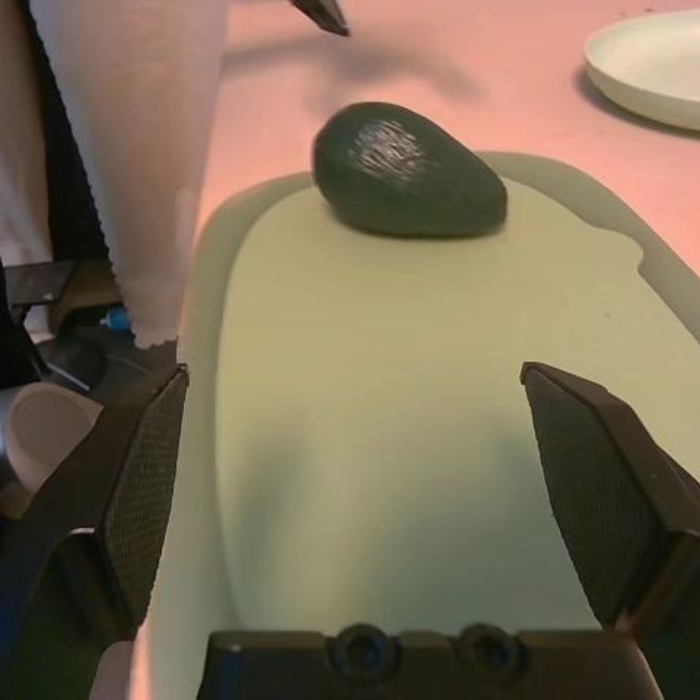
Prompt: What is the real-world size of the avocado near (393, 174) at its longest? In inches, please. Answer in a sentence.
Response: Taking its longest dimension, the avocado near (393, 174) measures about 3.1 inches.

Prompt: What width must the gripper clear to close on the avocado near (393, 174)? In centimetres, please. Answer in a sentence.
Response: The physical width of the avocado near (393, 174) comes out to 5.3 centimetres.

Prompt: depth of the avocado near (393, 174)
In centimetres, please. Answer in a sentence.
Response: From where the picture was taken, the avocado near (393, 174) is about 24.1 centimetres away.

